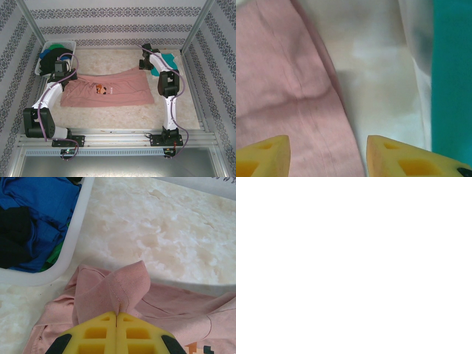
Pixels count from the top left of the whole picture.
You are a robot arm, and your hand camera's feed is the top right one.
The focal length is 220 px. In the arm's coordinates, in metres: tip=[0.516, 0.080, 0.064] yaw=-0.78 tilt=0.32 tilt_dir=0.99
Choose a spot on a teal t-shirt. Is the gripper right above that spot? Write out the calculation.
Teal t-shirt: at (467, 39)
Going straight down, the gripper lands at: (332, 107)
Offset right in the picture ≈ 0.053 m
Offset up in the picture ≈ 0.045 m
Picture right, in the arm's axes = (cos(yaw), sin(yaw)) = (cos(-0.78), sin(-0.78)) = (0.711, -0.703)
Picture up, in the arm's axes = (-sin(yaw), cos(yaw)) = (0.703, 0.711)
Move = offset right × picture right + offset up × picture up = 0.053 × (0.711, -0.703) + 0.045 × (0.703, 0.711) = (0.069, -0.005) m
New position = tip + move = (0.516, 0.080) + (0.069, -0.005) = (0.585, 0.075) m
Distance to move = √(0.069² + (-0.005)²) = 0.069 m
Lined up (within 0.02 m)? 0.069 ≥ 0.02, so no
